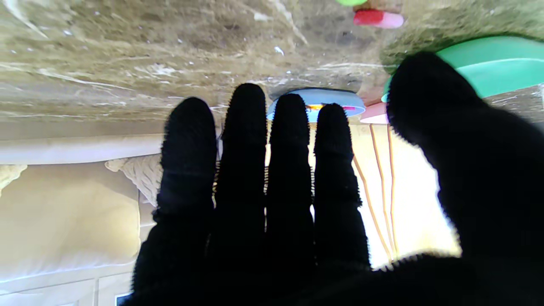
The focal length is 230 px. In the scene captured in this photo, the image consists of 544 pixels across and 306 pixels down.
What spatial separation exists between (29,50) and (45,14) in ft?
0.21

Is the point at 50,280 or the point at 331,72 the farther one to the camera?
the point at 50,280

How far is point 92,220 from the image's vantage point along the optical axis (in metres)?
0.44

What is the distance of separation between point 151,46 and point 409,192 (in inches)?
32.52

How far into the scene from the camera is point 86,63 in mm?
197

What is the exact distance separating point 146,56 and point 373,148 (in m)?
0.73

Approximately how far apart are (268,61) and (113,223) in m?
0.46

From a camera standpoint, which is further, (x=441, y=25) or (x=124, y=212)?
(x=124, y=212)

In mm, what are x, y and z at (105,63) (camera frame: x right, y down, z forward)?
(-145, -75, 199)

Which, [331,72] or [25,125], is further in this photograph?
[25,125]

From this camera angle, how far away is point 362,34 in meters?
0.16

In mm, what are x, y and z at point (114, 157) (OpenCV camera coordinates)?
(-338, 16, 491)

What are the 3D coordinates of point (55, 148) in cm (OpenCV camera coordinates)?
(-43.6, -0.4, 45.8)

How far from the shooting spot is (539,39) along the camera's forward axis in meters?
0.17

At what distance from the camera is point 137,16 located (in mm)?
137

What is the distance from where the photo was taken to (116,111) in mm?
377

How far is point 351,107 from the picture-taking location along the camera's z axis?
299 mm

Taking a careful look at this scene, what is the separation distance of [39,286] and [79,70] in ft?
1.38

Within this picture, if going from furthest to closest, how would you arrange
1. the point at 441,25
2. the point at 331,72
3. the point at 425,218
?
the point at 425,218, the point at 331,72, the point at 441,25

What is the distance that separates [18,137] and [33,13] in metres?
0.47

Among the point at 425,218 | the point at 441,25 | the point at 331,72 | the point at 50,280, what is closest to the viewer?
the point at 441,25

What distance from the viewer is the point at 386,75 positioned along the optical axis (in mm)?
236

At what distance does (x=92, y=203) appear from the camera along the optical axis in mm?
454
